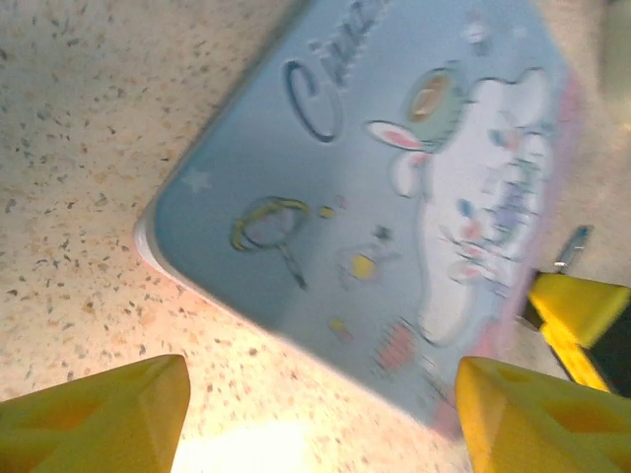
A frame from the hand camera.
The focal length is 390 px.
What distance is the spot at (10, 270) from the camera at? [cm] 12.8
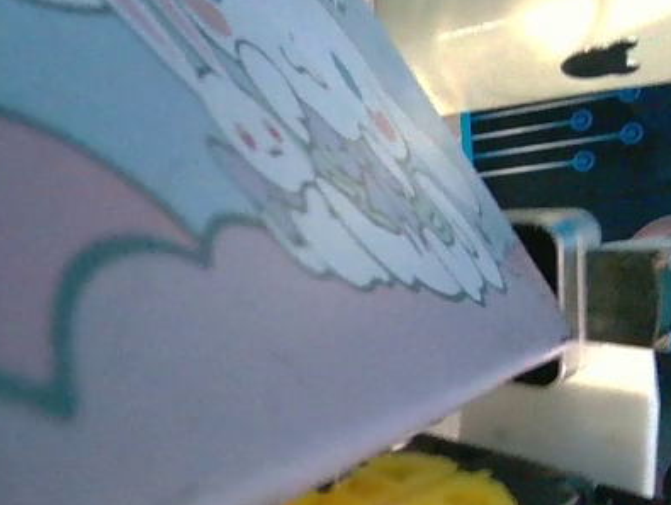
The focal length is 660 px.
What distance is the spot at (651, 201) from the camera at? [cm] 61.1
